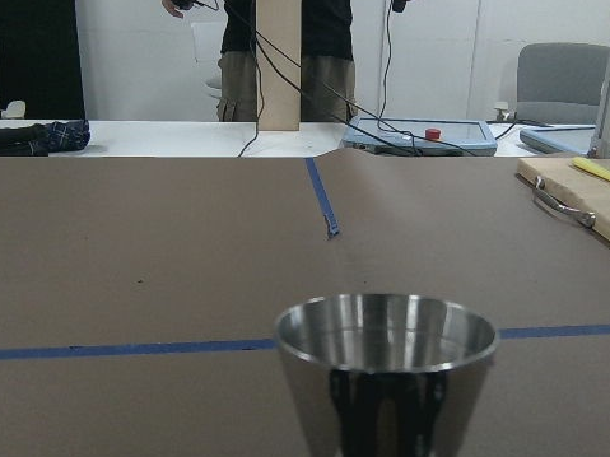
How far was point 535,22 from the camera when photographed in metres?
2.558

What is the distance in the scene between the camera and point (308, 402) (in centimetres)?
19.0

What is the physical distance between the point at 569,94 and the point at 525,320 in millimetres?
2348

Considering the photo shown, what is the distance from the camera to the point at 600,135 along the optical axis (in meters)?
0.719

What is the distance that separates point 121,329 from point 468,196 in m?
0.375

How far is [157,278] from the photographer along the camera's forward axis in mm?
420

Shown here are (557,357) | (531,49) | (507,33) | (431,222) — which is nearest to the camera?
(557,357)

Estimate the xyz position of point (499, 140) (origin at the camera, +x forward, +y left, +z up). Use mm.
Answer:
(1264, -424, 191)

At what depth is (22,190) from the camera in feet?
1.924

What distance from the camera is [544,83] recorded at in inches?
95.56

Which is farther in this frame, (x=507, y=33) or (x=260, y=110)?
(x=507, y=33)

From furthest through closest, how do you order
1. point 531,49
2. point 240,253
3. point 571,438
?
point 531,49
point 240,253
point 571,438

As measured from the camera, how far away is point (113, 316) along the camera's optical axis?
14.65 inches

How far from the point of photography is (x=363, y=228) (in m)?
0.511

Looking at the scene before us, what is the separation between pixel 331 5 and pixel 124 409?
138.9cm

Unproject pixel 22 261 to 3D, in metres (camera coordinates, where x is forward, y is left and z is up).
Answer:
(0.440, 0.204, -0.024)

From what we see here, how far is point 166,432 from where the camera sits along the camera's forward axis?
0.278m

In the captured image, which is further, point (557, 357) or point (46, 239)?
point (46, 239)

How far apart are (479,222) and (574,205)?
9.8 cm

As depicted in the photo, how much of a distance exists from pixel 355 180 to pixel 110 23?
205.2cm

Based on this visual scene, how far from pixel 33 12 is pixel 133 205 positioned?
200.1 cm

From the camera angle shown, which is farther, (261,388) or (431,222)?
(431,222)

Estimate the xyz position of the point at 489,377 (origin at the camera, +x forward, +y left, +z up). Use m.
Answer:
(0.318, -0.099, -0.080)
